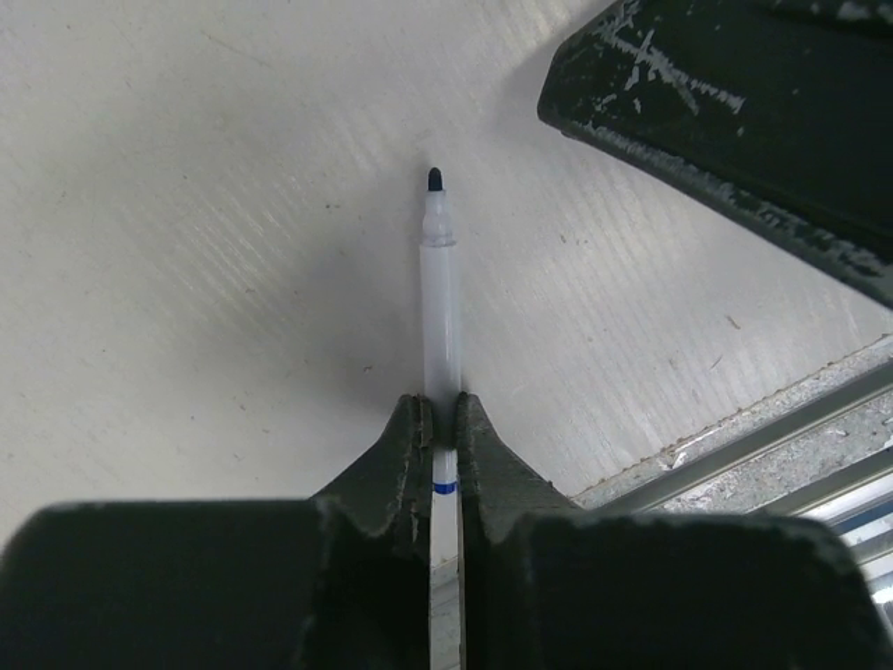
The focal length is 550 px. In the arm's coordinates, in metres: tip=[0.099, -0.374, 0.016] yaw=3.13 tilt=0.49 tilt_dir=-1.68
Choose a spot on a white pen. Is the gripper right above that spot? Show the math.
White pen: at (441, 342)
Going straight down, the gripper lands at: (447, 401)
Gap right in the image ≈ -0.001 m
Gap up in the image ≈ 0.019 m
Image right, in the arm's axes = (cos(yaw), sin(yaw)) = (cos(3.13), sin(3.13)) = (-1.000, 0.012)
Image up, in the arm's axes = (-sin(yaw), cos(yaw)) = (-0.012, -1.000)
Move = gap right × image right + gap up × image up = -0.001 × (-1.000, 0.012) + 0.019 × (-0.012, -1.000) = (0.001, -0.019) m
Target = tip + move = (0.099, -0.374) + (0.001, -0.019) = (0.100, -0.393) m
Length of the move = √(0.001² + (-0.019)²) = 0.019 m
Lined up (within 0.02 m)? 0.019 < 0.02, so yes
